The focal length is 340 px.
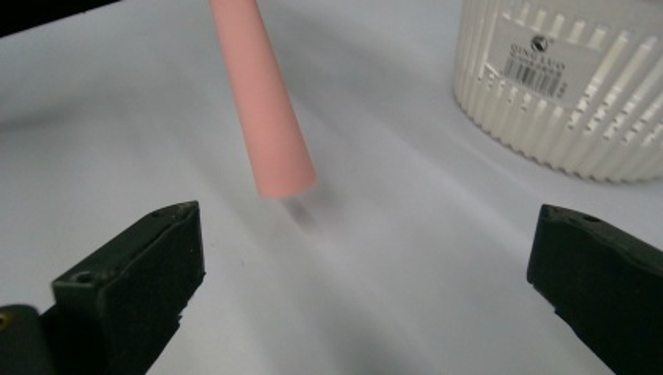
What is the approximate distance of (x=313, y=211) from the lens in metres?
0.191

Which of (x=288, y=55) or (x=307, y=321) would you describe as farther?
(x=288, y=55)

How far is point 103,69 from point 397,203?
30.4 cm

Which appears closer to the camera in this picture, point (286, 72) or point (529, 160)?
point (529, 160)

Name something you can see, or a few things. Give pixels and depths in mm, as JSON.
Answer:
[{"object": "white basket", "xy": [577, 117], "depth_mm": 163}]

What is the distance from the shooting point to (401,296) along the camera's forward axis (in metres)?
0.157

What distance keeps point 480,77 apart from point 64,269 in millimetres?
258

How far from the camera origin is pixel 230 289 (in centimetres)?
16.7

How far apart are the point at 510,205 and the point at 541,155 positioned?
3.7cm

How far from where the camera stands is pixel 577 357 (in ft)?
0.440

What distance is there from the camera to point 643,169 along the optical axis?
171mm

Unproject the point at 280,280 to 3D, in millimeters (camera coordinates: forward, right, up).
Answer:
(167, -24, -45)

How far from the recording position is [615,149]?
16.4 centimetres

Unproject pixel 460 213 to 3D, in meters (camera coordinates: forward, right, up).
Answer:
(0.181, 0.070, -0.013)

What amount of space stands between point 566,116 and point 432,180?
72mm

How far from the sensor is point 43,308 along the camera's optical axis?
0.171 metres

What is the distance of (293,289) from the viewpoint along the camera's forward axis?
0.164m

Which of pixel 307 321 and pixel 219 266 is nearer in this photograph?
pixel 307 321
